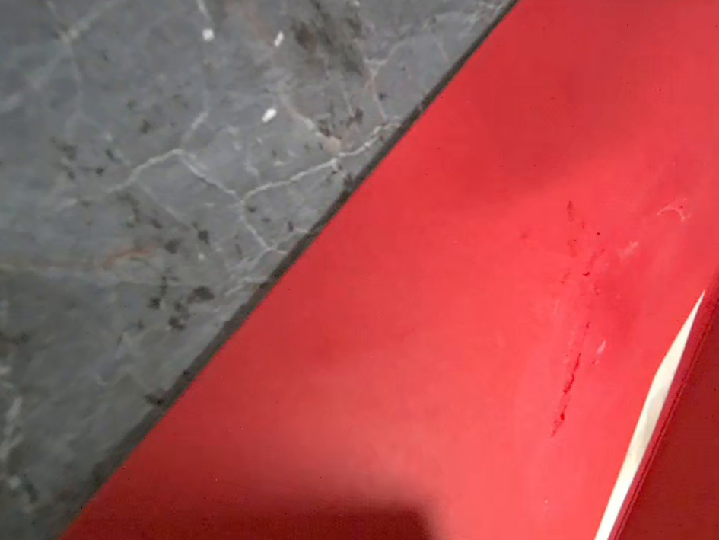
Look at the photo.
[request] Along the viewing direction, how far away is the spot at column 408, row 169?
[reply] From the viewpoint of this photo, the spot at column 408, row 169 is 9.8 cm away.
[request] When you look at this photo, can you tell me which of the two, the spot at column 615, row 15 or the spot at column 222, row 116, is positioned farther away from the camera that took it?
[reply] Comparing the spot at column 615, row 15 with the spot at column 222, row 116, the object at greater depth is the spot at column 615, row 15.
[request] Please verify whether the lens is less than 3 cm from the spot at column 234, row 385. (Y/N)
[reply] N
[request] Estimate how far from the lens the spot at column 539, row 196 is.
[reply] Relative to the camera, the spot at column 539, row 196 sits at a depth of 11.2 cm.
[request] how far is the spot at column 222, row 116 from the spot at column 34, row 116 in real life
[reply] Between the spot at column 34, row 116 and the spot at column 222, row 116, the distance is 2.3 cm.
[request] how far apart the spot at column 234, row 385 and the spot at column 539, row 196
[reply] The direct distance between the spot at column 234, row 385 and the spot at column 539, row 196 works out to 7.4 cm.
